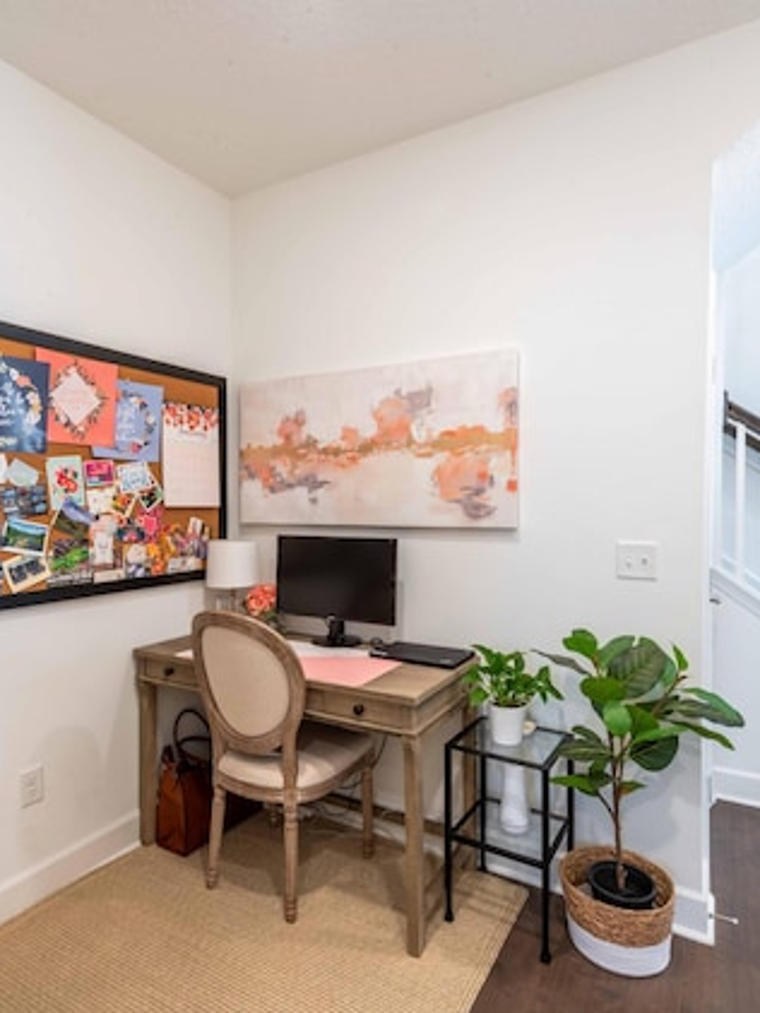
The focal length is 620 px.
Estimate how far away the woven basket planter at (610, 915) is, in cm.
171.6
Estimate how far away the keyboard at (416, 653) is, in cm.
215.2
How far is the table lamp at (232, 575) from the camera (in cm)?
249.6
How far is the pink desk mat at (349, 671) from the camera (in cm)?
207.4
